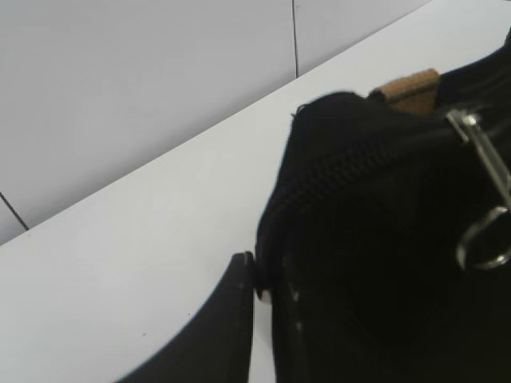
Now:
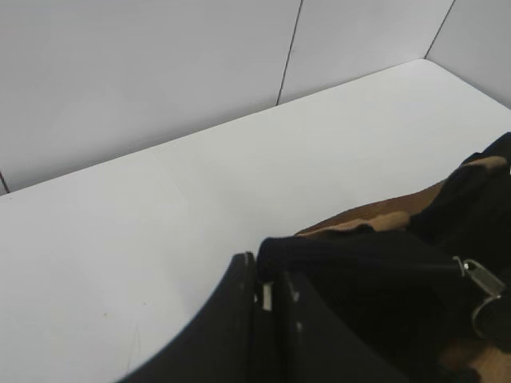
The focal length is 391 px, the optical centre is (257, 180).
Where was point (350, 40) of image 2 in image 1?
out of view
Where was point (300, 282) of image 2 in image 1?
on the gripper
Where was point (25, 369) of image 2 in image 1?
out of view
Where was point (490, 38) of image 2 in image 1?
out of view
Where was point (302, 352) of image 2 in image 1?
on the gripper
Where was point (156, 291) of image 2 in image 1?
[182, 318]
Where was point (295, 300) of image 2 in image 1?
on the gripper
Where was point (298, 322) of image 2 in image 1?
on the gripper
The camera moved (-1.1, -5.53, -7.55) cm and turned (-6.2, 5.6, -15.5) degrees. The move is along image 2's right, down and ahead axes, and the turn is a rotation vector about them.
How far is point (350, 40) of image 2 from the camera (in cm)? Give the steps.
In image 1: out of view, so can't triangulate
Estimated depth ≈ 58.4 cm
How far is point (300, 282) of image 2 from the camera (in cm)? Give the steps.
In image 1: it moves with the camera, so can't triangulate
Estimated depth ≈ 9.8 cm
